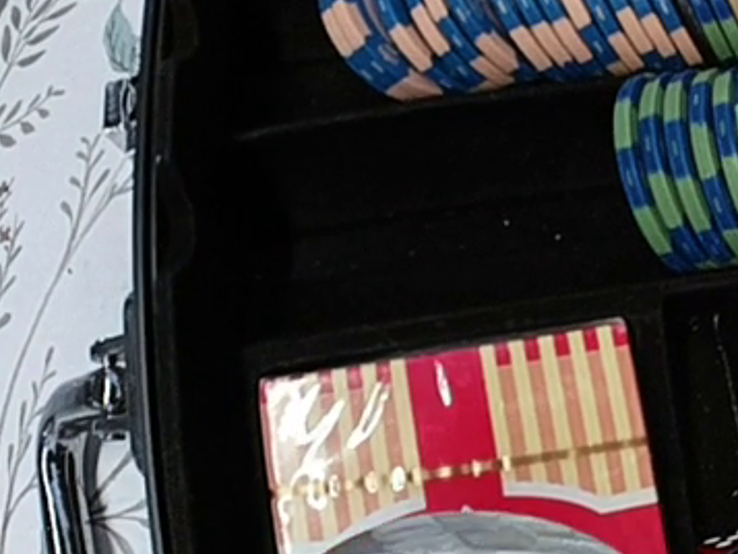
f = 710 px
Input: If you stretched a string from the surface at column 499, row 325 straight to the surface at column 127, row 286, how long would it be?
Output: approximately 9.0 centimetres
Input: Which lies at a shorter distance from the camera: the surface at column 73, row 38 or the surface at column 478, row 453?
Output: the surface at column 478, row 453
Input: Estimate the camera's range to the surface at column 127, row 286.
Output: approximately 16.0 centimetres
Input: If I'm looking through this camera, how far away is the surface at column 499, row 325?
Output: approximately 11.8 centimetres
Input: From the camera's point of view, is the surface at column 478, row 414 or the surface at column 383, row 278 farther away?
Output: the surface at column 383, row 278
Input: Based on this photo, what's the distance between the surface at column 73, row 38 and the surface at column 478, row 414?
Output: approximately 15.8 centimetres
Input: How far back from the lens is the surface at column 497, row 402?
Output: approximately 11.4 centimetres
